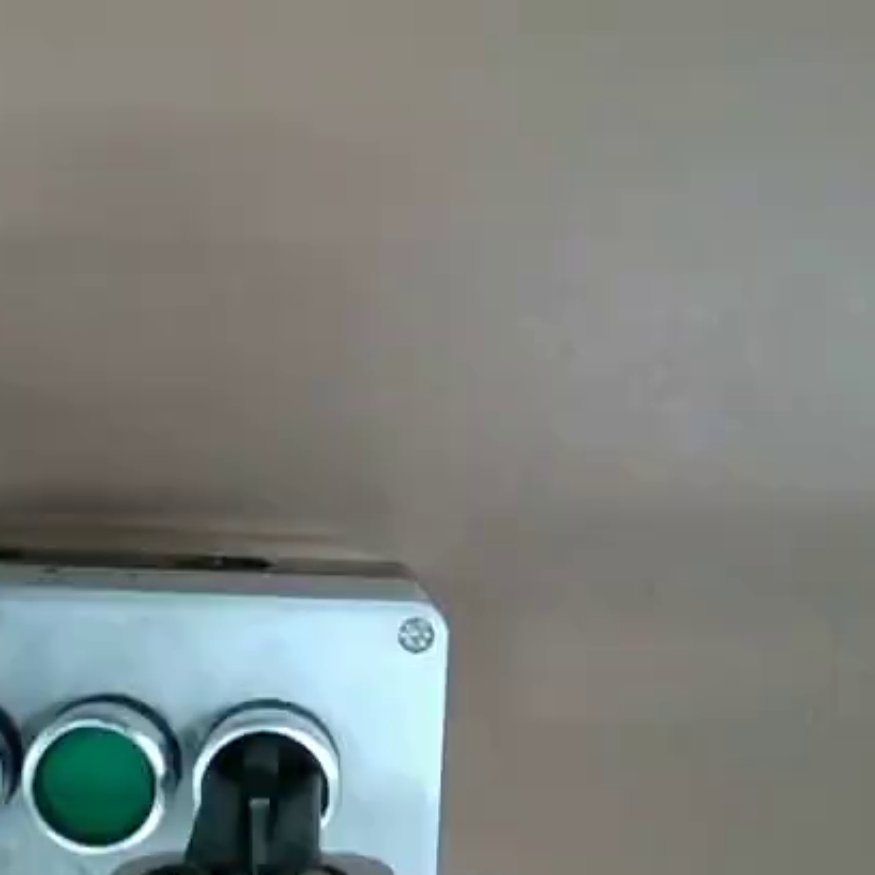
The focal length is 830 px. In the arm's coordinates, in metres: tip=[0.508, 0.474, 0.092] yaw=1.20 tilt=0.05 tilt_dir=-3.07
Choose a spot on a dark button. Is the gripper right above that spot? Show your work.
Dark button: at (264, 766)
Where the gripper would land: (292, 690)
Offset right in the picture ≈ -0.001 m
Offset up in the picture ≈ 0.008 m (measured in the arm's xy plane; from this camera angle, the point appears below the landing spot)
Picture right, in the arm's axes = (cos(yaw), sin(yaw)) = (cos(1.20), sin(1.20)) = (0.362, 0.932)
Picture up, in the arm's axes = (-sin(yaw), cos(yaw)) = (-0.932, 0.362)
Move = offset right * picture right + offset up * picture up = -0.001 * (0.362, 0.932) + 0.008 * (-0.932, 0.362) = (-0.008, 0.002) m
Target = tip + move = (0.508, 0.474) + (-0.008, 0.002) = (0.500, 0.476) m
Length of the move = sqrt((-0.008)^2 + 0.002^2) = 0.008 m
Lined up (within 0.02 m)? 0.008 < 0.02, so yes
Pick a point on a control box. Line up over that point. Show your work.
Control box: at (37, 739)
Where the gripper would land: (292, 690)
Offset right in the picture ≈ -0.045 m
Offset up in the picture ≈ 0.013 m (measured in the arm's xy plane; from this camera angle, the point appears below the landing spot)
Picture right, in the arm's axes = (cos(yaw), sin(yaw)) = (cos(1.20), sin(1.20)) = (0.362, 0.932)
Picture up, in the arm's axes = (-sin(yaw), cos(yaw)) = (-0.932, 0.362)
Move = offset right * picture right + offset up * picture up = -0.045 * (0.362, 0.932) + 0.013 * (-0.932, 0.362) = (-0.028, -0.037) m
Target = tip + move = (0.508, 0.474) + (-0.028, -0.037) = (0.480, 0.437) m
Length of the move = sqrt((-0.028)^2 + (-0.037)^2) = 0.046 m
Lined up before the move (within 0.02 m)? 0.046 >= 0.02, so no
